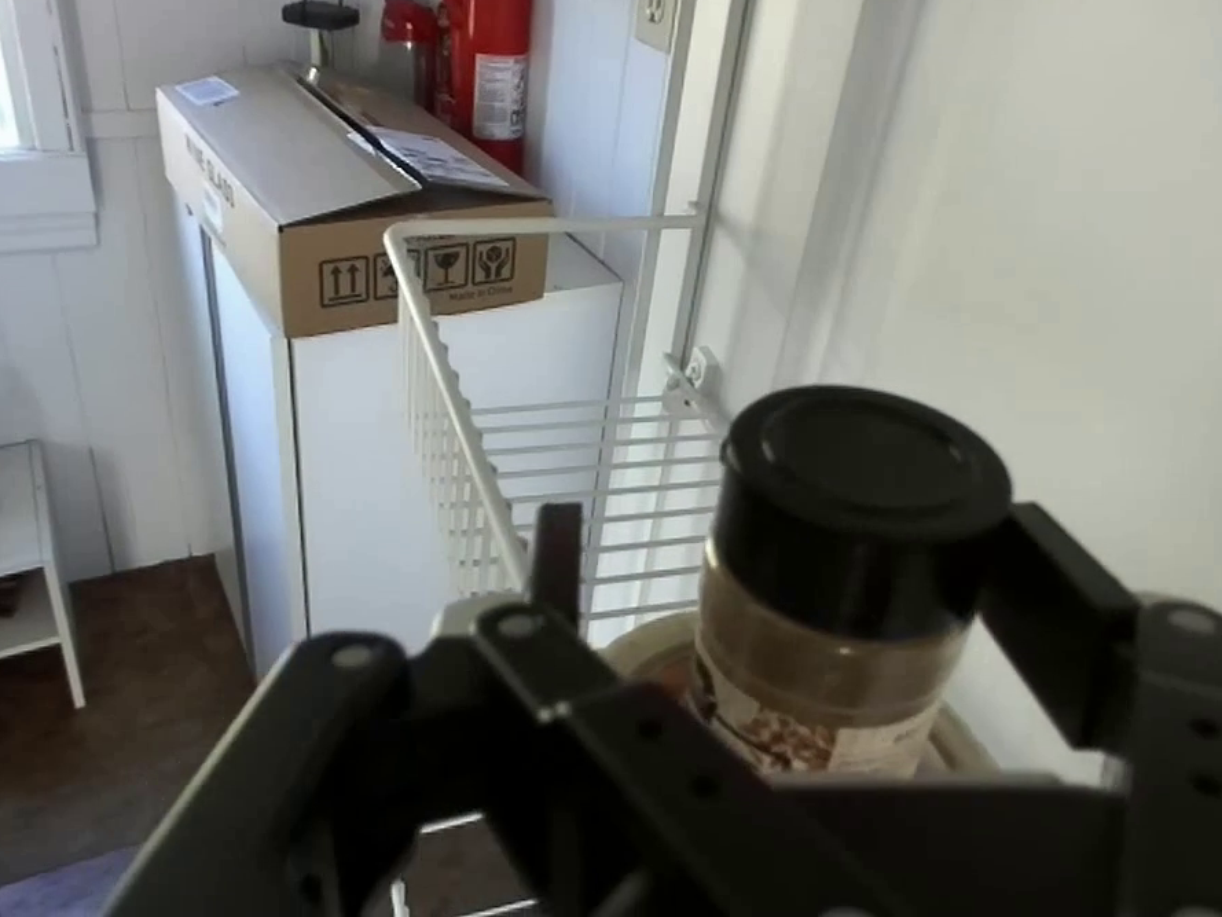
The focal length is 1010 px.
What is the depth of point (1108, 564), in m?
0.243
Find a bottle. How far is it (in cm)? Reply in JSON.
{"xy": [863, 485], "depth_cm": 14.7}
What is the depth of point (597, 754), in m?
0.090
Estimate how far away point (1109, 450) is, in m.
0.240
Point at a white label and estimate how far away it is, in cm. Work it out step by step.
Location: (496, 114)
Edge pixels: (497, 140), (501, 56)
Apparent size = √((501 − 497)² + (140 − 56)²) = 84 px
Actual size ≈ 9.7 cm
Distance from the camera = focal length × actual size / apparent size = 1010 × 9.7 / 84 = 116.6 cm
